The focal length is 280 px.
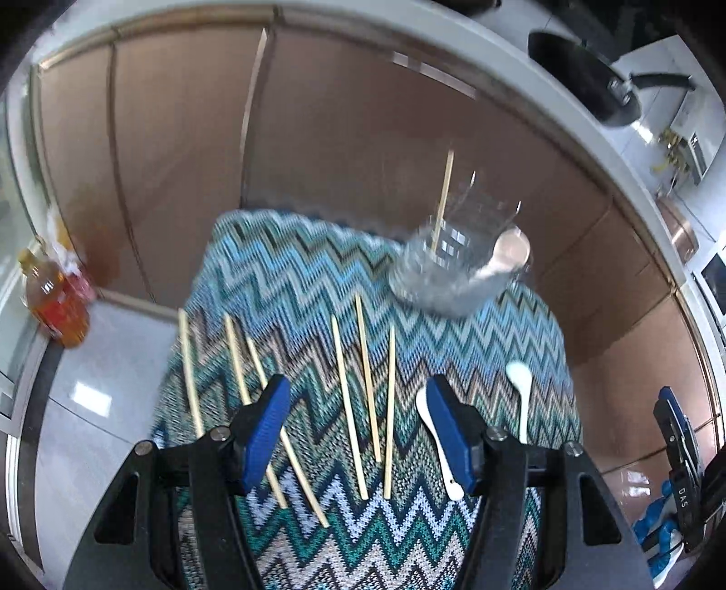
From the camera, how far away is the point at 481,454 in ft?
0.222

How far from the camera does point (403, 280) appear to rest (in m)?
0.338

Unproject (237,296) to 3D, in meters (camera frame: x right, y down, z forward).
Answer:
(-0.132, -0.010, 0.281)

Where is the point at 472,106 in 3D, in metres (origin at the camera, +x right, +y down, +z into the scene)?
(0.134, -0.235, 0.248)

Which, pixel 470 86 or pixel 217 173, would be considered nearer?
pixel 470 86

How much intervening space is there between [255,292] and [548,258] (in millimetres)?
502

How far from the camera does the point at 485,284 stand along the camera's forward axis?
12.32 inches

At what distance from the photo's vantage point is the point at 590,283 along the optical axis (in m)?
0.477

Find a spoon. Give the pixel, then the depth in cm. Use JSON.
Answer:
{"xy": [504, 257], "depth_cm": 29.4}

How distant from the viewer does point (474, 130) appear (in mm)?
274

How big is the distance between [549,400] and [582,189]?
0.339m

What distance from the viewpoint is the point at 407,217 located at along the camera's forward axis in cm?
40.0

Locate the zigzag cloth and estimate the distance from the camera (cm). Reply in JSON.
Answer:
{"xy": [318, 272], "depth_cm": 34.3}

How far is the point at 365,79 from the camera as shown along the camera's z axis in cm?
23.5

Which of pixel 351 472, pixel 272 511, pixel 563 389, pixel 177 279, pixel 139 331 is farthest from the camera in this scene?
pixel 139 331

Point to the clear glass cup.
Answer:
[447,272]

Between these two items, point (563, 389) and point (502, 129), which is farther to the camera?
point (563, 389)

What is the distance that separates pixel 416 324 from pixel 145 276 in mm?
615

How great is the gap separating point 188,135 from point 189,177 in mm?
73

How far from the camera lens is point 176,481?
2.23 inches
